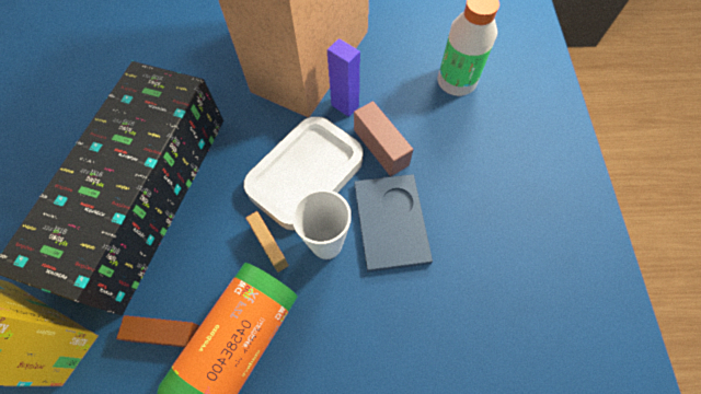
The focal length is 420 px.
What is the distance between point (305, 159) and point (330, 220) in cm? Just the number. 8.2
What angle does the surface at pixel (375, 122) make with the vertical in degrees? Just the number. 90
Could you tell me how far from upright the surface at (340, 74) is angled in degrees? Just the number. 0
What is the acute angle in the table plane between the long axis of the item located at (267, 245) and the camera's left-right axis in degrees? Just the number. 57
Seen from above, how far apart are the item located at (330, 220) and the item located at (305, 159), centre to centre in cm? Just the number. 8.0
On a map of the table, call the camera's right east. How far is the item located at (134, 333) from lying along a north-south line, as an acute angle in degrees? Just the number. 83
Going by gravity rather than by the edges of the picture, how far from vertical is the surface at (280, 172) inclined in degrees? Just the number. 90
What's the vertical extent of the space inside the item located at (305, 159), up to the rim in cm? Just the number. 0.8
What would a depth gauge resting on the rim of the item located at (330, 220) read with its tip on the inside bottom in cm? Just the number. 6.8
